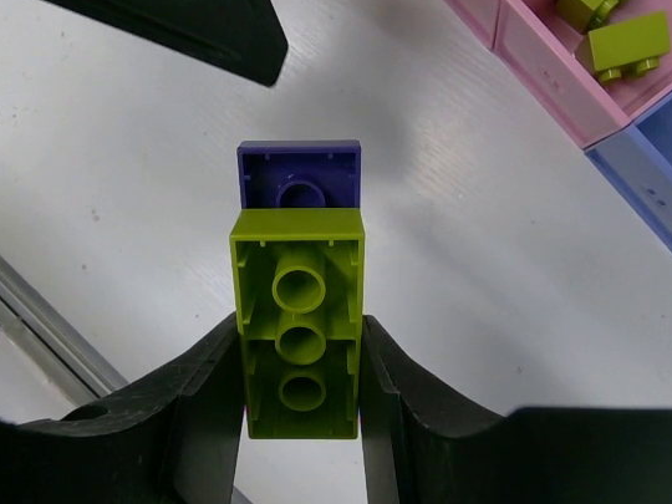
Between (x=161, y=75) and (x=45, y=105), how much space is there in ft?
0.330

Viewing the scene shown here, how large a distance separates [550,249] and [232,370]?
0.218 m

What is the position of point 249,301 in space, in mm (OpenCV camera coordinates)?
(-22, 13, 123)

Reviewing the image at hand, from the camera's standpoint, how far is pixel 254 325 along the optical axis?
0.413 ft

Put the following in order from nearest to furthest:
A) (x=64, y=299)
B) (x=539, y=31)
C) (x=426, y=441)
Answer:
(x=426, y=441) → (x=539, y=31) → (x=64, y=299)

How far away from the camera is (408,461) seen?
5.8cm

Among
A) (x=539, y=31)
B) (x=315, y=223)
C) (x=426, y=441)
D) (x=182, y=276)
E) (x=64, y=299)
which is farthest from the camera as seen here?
(x=64, y=299)

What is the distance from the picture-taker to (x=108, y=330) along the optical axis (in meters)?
0.357

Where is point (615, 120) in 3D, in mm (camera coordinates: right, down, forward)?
(111, -53, 197)

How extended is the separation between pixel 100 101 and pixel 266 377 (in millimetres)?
293

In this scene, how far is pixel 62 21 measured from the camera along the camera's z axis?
1.130 feet

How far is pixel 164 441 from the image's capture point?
0.222 ft

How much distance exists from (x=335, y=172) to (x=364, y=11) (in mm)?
202

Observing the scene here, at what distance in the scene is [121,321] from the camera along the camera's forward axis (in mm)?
353

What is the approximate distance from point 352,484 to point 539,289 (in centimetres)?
17.3

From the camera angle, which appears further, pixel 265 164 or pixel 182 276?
pixel 182 276

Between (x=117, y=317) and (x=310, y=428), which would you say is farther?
(x=117, y=317)

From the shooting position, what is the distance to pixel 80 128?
348 millimetres

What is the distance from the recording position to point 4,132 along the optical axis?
0.366m

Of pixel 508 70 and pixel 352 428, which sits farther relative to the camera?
pixel 508 70

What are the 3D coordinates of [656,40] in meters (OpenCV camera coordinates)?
(0.146, -0.096, 0.226)

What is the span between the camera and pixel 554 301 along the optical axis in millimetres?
278

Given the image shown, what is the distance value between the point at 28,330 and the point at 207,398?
1.186 feet
